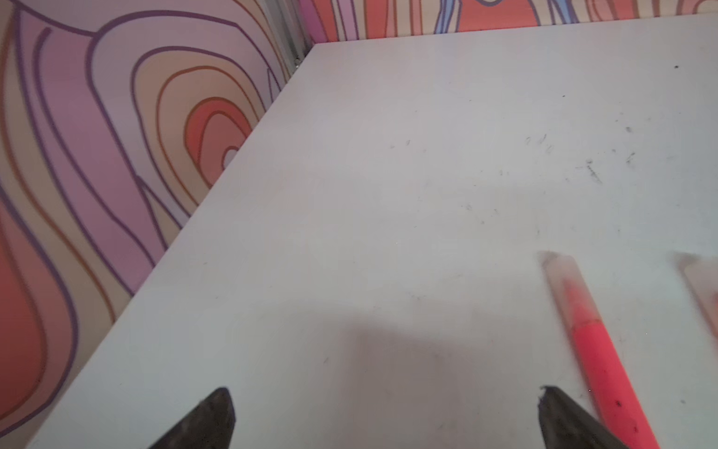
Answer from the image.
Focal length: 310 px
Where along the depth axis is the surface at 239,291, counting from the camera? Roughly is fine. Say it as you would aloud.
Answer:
twenty-two centimetres
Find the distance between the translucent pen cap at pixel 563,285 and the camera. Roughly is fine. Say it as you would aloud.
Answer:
sixteen centimetres
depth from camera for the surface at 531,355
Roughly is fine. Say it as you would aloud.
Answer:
fifteen centimetres
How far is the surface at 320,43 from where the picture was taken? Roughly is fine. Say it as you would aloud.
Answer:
forty-four centimetres
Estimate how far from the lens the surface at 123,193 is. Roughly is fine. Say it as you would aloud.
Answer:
twenty-nine centimetres
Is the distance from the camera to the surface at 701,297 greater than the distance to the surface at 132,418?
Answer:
no
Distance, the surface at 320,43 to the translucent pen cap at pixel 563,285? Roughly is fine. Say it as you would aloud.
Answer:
forty-one centimetres
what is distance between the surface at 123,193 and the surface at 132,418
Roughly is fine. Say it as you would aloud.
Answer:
eighteen centimetres
